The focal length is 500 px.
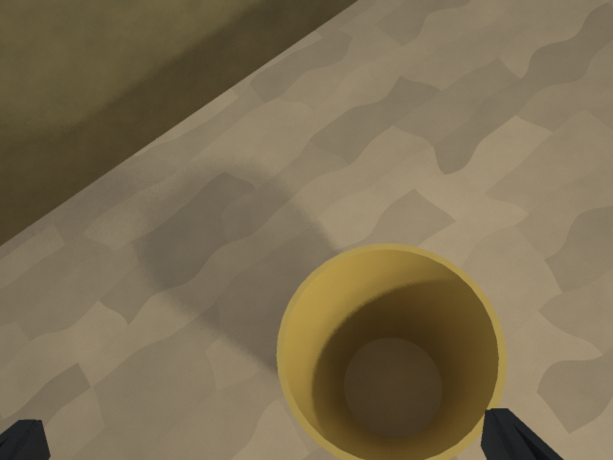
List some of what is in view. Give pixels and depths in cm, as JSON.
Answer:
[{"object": "cup", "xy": [391, 355], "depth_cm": 30.7}]

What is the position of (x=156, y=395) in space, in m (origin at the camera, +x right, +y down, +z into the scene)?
(-0.098, 0.108, 0.326)

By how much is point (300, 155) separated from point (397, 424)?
0.205m

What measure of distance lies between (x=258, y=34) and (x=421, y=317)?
0.570 meters

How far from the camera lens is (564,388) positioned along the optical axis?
0.938 ft

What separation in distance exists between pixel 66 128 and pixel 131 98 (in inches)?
3.60

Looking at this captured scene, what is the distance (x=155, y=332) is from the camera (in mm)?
345

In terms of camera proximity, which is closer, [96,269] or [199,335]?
[199,335]

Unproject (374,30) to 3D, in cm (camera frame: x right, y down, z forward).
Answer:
(5.9, -17.2, 42.8)

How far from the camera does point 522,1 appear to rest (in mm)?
413

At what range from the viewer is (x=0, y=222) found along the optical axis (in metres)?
0.677

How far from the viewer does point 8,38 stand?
20.45 inches

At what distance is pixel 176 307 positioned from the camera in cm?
35.0

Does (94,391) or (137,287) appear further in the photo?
(137,287)

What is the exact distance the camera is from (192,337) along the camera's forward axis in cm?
33.8

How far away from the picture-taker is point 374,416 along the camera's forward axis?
0.293 metres

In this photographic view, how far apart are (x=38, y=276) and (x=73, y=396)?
101mm

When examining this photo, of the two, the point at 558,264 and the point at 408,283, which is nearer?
the point at 408,283
